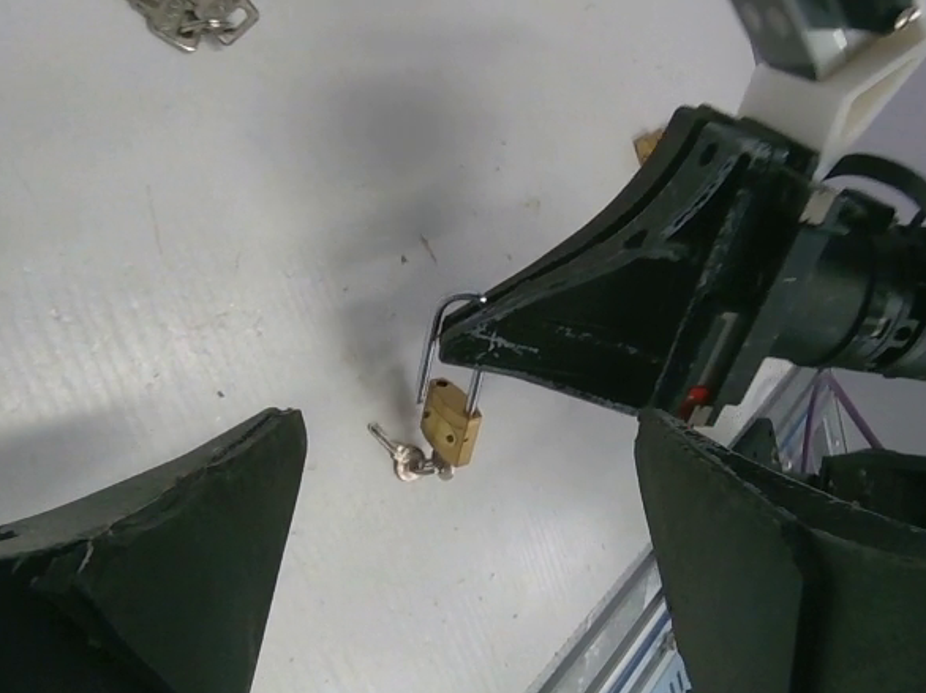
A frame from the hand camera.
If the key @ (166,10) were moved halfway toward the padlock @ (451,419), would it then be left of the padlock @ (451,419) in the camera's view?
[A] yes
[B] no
[A]

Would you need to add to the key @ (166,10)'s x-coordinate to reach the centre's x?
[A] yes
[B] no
[A]

